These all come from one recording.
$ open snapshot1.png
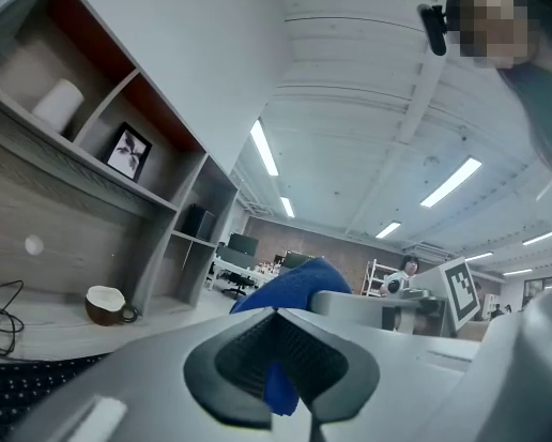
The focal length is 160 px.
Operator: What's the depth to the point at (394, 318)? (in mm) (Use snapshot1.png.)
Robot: 104 mm
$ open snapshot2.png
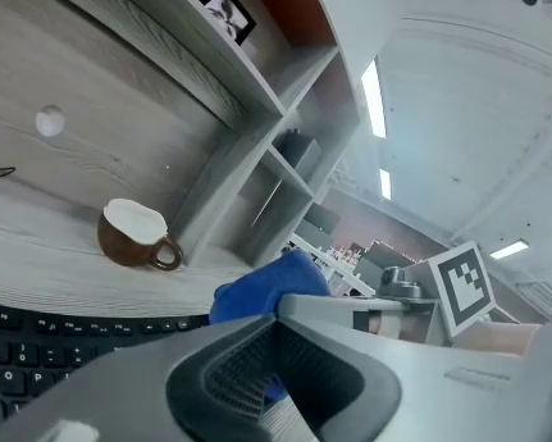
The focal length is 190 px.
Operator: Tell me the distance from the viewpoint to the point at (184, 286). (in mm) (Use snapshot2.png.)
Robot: 286 mm
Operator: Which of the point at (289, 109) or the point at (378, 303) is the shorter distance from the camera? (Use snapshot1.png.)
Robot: the point at (378, 303)
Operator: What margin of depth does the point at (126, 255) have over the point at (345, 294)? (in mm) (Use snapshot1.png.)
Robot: 271 mm
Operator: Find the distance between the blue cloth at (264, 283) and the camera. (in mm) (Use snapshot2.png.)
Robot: 170 mm
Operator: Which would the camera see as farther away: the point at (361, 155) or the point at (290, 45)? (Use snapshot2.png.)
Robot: the point at (361, 155)
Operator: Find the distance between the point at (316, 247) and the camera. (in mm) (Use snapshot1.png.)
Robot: 5141 mm
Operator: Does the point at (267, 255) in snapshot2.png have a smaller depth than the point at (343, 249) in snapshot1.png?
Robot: yes
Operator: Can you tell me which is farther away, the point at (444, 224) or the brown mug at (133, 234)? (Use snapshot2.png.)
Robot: the point at (444, 224)
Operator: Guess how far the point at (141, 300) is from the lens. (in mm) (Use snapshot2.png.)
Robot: 202 mm
